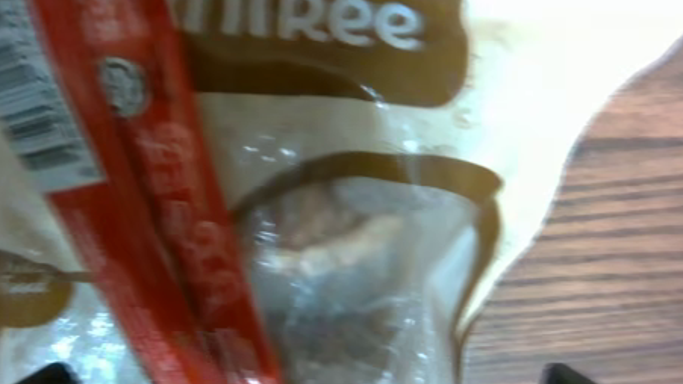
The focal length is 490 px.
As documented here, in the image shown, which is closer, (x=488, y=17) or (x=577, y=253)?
(x=488, y=17)

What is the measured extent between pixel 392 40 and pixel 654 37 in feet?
0.182

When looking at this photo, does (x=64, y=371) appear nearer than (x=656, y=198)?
Yes

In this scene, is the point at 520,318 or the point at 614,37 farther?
the point at 520,318

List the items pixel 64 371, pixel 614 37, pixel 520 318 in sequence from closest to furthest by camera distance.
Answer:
1. pixel 64 371
2. pixel 614 37
3. pixel 520 318

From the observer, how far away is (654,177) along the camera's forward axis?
12.1cm

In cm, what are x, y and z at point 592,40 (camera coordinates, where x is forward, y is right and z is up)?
(10.8, 5.2, 3.1)

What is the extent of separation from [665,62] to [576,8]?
0.025m

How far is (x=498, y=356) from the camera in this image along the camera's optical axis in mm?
137

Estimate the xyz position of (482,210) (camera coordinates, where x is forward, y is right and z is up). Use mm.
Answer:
(120, 33, -5)

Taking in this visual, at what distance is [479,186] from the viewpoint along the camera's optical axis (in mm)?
117

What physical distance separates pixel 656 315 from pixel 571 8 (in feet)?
0.284

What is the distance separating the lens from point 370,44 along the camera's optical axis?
102 mm

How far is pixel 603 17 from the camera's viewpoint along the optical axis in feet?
0.348

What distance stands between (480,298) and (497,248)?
0.015 meters

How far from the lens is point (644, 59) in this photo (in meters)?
0.111

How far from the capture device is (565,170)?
4.65 inches

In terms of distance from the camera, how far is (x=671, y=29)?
0.358 feet

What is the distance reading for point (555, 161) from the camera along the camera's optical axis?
0.117 metres

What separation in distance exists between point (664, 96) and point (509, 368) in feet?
0.257

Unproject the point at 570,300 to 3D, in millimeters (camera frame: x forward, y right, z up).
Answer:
(132, 60, -29)

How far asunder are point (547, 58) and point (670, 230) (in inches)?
2.24

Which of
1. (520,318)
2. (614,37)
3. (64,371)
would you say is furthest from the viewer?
(520,318)
